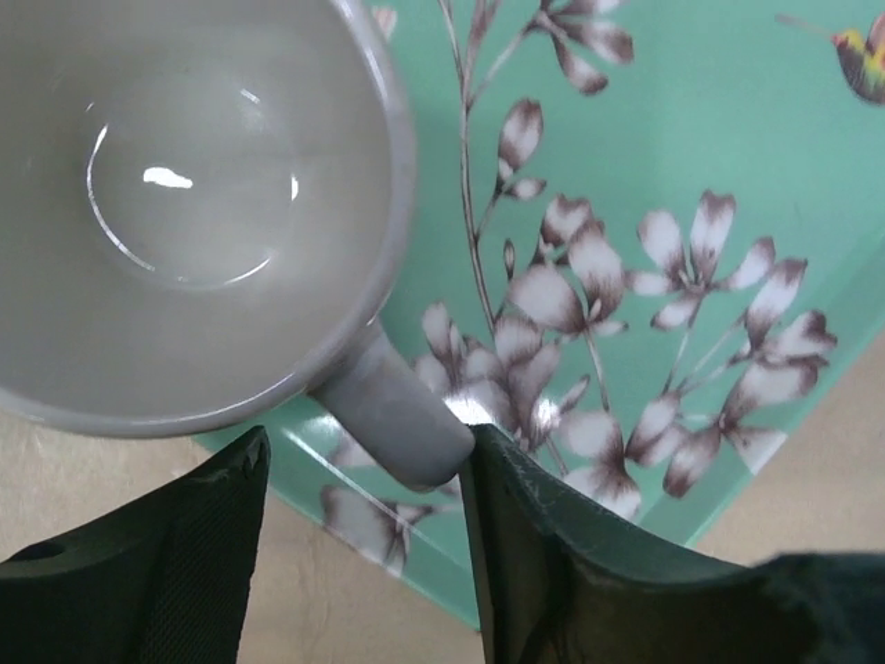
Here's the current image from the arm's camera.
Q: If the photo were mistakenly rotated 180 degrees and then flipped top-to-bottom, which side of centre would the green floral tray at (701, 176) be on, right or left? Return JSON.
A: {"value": "left"}
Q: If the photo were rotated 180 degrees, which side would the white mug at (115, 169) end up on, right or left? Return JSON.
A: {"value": "right"}
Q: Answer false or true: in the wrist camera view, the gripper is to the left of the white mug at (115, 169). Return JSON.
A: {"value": "false"}
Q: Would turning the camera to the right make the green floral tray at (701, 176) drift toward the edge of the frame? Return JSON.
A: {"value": "no"}
